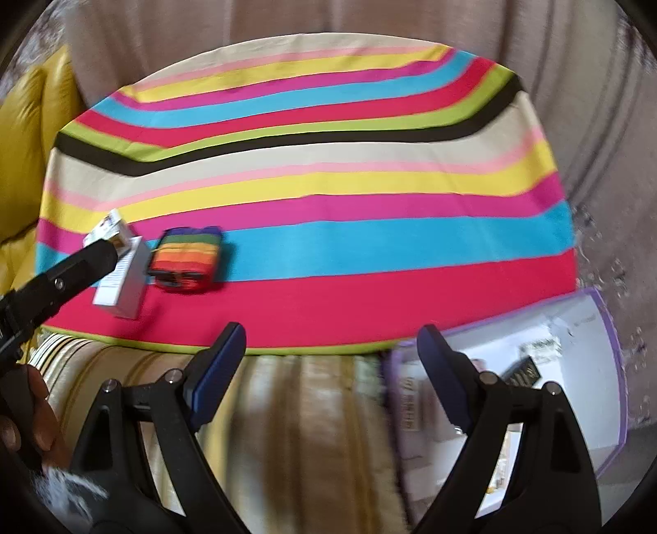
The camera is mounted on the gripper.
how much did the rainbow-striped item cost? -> can't tell from the photo
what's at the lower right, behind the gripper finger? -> an open white box with purple edges
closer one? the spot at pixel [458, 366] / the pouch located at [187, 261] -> The spot at pixel [458, 366]
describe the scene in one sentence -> A black gripper is held over a seat with a brightly striped surface, where a small white box and a rainbow-striped item sit, with an open purple-edged white box of small items at the lower right.
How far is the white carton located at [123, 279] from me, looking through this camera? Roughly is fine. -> ~18 cm
